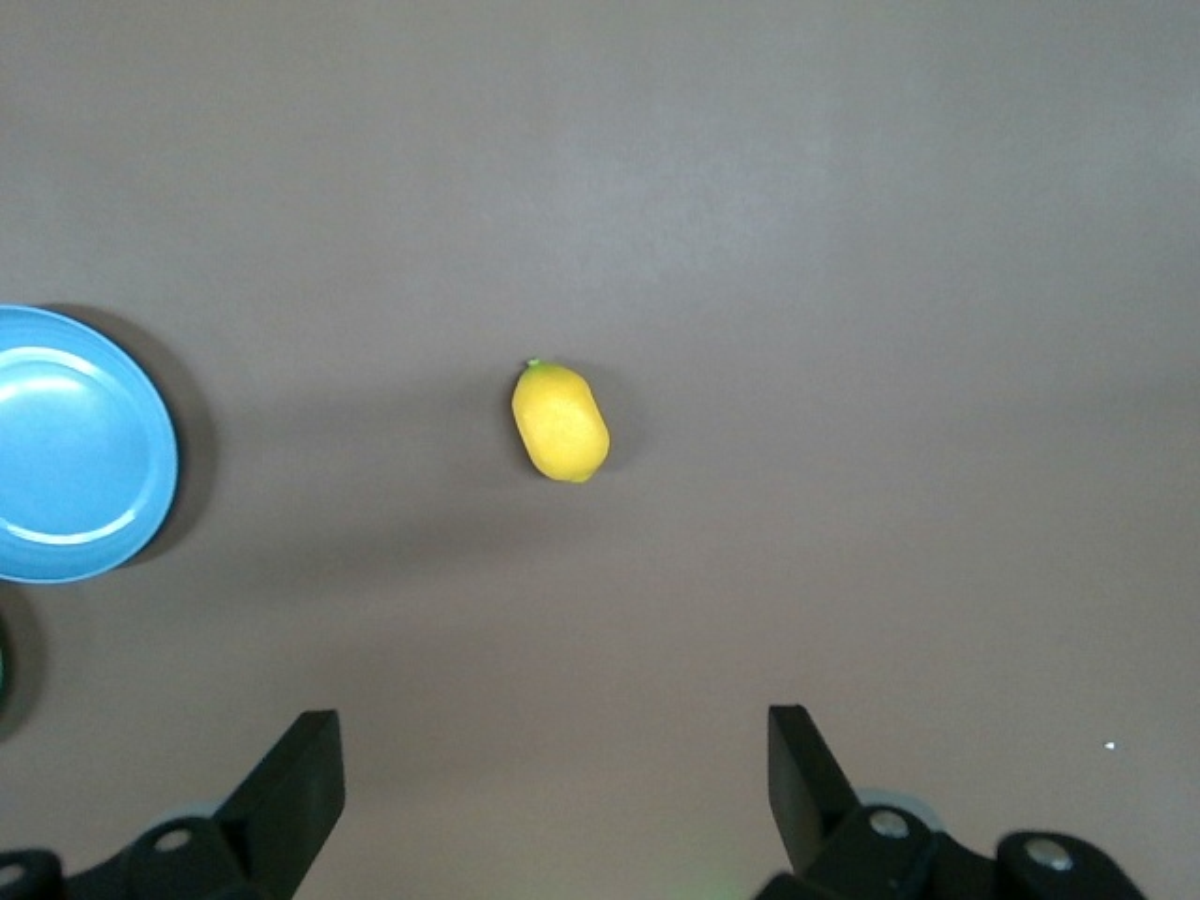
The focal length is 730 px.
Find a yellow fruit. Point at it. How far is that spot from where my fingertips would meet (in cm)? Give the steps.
Where the fingertips would meet: at (556, 717), depth ≈ 16.4 cm
Yellow fruit: at (559, 422), depth ≈ 48.9 cm
Forward = object depth − fingertip depth = 48.9 − 16.4 = 32.5 cm
Right of the fingertips ≈ -1.9 cm
Down from the fingertips ≈ -8.0 cm
Total distance = √(forward² + right² + down²) = √(32.5² + (-1.9)² + (-8.0)²) = 33.5 cm
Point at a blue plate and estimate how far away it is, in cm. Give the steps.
Pixel: (89, 450)
Opposite edges: (89, 329), (89, 576)
Span in pixels = 576 − 329 = 247 px
Real span ≈ 18.0 cm
Distance = focal length × real span ÷ span in pixels = 730 × 18.0 ÷ 247 = 53.2 cm
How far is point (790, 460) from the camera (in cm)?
56.8
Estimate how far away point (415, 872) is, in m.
0.63
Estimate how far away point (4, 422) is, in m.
0.51
